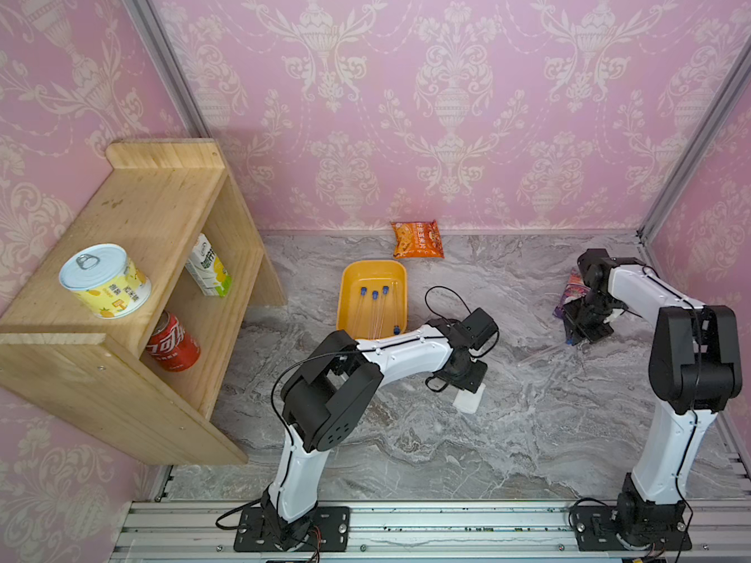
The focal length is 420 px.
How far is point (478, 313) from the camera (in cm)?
77.0
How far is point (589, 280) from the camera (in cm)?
79.1
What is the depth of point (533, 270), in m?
1.14
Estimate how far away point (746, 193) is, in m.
0.89
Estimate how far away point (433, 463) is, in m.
0.83
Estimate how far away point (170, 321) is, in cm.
65.8
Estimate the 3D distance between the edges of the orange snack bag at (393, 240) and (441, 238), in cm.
13.9
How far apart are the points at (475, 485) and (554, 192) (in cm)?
76.9
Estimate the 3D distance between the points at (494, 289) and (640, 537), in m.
0.60
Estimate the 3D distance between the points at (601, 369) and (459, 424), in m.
0.35
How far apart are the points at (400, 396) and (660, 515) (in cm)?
51.2
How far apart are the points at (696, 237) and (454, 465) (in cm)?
82.0
